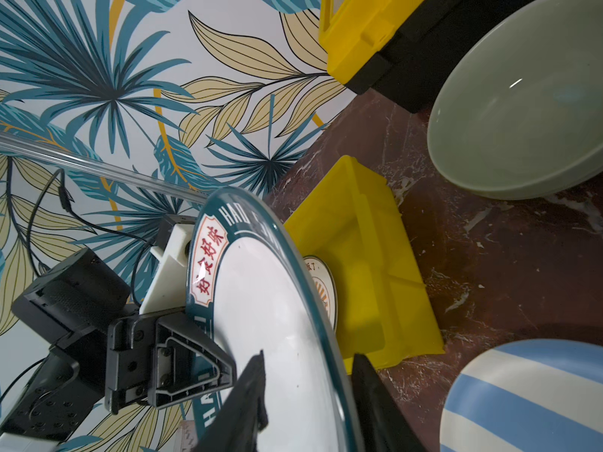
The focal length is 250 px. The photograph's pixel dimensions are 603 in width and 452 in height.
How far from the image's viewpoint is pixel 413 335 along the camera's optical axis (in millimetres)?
248

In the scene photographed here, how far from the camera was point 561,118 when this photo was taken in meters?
0.227

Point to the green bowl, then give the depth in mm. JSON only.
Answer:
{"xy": [545, 98], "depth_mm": 238}

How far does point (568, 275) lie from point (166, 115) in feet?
2.579

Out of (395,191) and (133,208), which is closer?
(395,191)

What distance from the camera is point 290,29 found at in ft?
1.531

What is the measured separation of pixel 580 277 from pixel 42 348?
0.998m

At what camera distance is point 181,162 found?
2.684 ft

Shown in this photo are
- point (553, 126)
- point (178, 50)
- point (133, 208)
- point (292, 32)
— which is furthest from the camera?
point (133, 208)

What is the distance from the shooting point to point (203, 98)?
23.98 inches

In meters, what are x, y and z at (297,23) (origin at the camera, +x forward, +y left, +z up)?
(0.459, 0.006, 0.346)

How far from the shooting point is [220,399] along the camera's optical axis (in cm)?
20.2

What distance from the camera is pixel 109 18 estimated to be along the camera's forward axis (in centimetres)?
46.9

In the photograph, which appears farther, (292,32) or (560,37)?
(292,32)

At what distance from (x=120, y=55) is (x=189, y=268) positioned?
55.8 cm

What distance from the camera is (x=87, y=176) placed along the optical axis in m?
0.809

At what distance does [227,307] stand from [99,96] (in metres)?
0.702

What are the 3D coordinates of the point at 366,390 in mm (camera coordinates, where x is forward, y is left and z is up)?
(74, -19, -44)
